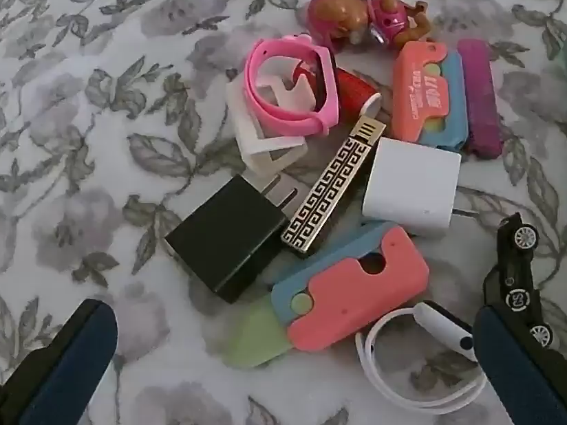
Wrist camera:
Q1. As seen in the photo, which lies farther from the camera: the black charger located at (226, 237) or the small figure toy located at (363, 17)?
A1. My answer is the small figure toy.

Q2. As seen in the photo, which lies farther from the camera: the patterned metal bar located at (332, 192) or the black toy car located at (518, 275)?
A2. My answer is the patterned metal bar.

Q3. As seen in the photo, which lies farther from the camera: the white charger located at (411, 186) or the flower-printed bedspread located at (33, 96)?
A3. My answer is the flower-printed bedspread.

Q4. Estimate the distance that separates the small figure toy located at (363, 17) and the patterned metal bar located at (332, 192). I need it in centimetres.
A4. 11.4 centimetres

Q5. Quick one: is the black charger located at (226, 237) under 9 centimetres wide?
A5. yes

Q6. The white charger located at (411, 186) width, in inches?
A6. About 1.6 inches across.

